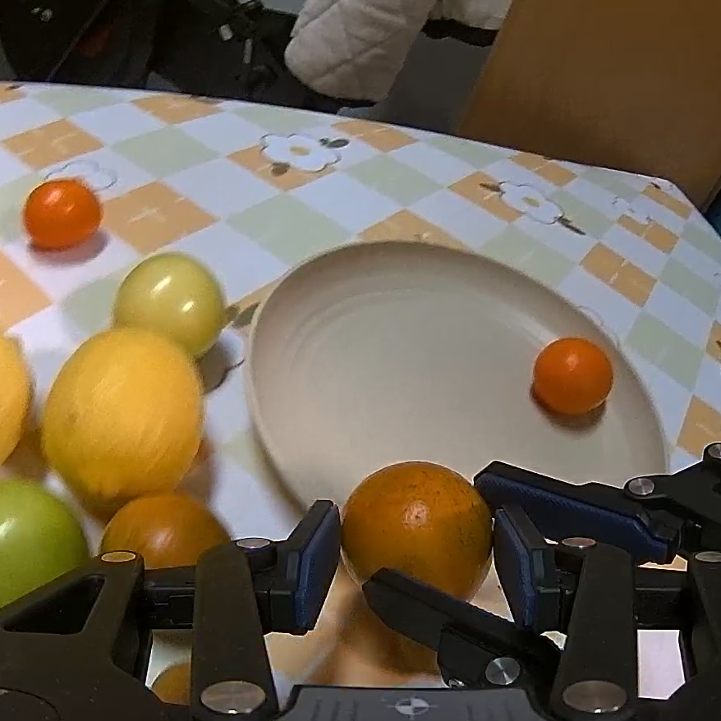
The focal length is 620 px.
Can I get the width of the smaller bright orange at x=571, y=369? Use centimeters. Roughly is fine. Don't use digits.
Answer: four centimetres
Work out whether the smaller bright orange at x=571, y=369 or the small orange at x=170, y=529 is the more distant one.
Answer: the smaller bright orange
